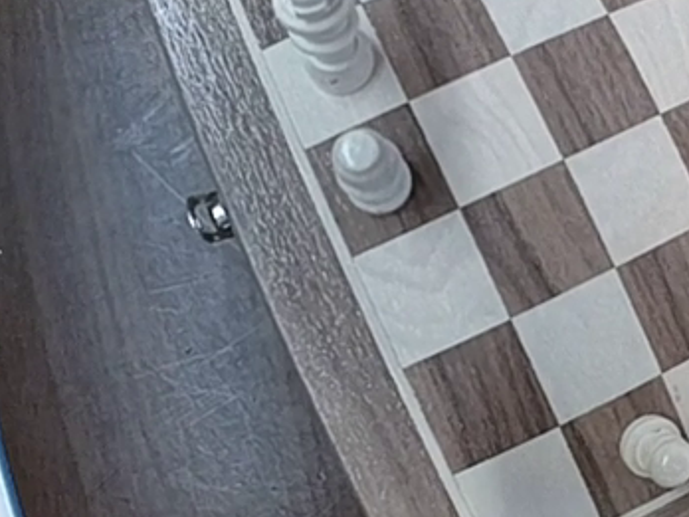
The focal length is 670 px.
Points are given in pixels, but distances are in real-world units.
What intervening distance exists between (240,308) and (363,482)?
0.208ft

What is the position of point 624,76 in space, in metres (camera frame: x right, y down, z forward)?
(0.073, -0.048, 0.160)

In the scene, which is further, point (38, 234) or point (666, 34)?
point (38, 234)

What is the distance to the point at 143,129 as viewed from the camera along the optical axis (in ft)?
0.673

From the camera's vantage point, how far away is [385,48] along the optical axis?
17.0 cm

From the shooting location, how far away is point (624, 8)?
0.528ft

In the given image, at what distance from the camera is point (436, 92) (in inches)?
6.61

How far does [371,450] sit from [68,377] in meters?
0.105

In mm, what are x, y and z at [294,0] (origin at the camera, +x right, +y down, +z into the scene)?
(-10, -48, 121)

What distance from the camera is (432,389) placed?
0.166 meters

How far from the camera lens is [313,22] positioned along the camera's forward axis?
5.03 inches

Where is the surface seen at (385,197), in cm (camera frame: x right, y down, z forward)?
(1.0, -1.5, 16.0)

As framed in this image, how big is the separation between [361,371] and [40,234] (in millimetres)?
118

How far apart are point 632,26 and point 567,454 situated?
0.114m

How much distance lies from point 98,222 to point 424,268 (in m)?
0.107

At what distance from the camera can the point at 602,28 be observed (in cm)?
16.2

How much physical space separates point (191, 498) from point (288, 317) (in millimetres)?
74

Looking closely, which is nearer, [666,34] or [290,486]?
[666,34]

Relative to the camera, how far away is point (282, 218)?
0.567 feet

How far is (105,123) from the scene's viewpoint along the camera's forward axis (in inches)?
8.14

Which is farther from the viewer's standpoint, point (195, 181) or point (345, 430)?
point (195, 181)
